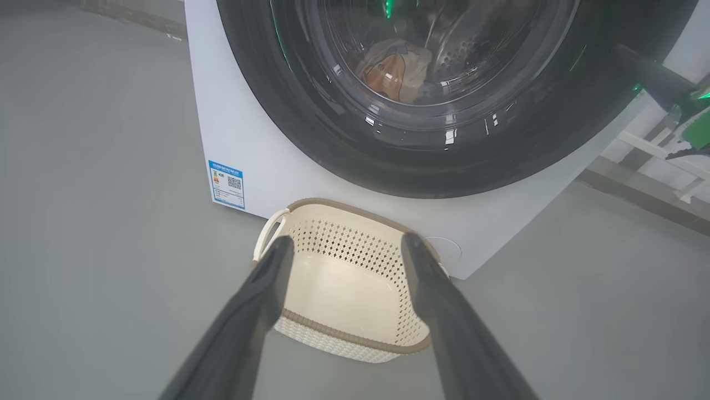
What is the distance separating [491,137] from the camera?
325mm

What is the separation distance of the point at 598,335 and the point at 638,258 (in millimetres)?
479

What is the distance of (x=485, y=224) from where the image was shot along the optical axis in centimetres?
45.9

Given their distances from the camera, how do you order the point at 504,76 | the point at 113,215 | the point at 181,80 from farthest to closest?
the point at 181,80
the point at 113,215
the point at 504,76

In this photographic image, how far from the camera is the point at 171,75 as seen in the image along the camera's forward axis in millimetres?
843

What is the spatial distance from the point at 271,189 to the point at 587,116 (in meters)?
0.463

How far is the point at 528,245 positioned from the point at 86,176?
1.076 m

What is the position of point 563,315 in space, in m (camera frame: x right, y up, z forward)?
(0.477, -0.276, 0.594)

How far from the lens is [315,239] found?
1.730 ft

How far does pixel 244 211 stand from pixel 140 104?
48.8 centimetres

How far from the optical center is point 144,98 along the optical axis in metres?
0.738

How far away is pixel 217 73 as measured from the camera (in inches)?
14.05

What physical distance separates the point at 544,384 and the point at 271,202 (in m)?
0.610

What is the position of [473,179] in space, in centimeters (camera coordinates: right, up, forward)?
(15.7, 1.9, 35.1)

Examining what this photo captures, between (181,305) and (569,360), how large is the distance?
734mm

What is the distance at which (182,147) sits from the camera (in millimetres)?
662

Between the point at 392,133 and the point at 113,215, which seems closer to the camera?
the point at 392,133

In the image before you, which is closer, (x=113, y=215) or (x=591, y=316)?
(x=113, y=215)

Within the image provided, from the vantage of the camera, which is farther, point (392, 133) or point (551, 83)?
point (392, 133)

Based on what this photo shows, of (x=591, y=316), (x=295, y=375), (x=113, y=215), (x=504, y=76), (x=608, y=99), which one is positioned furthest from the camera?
(x=591, y=316)

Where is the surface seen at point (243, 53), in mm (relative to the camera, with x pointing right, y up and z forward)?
(-126, 160, 301)

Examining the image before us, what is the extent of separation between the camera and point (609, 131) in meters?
0.315

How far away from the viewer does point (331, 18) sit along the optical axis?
0.321 m
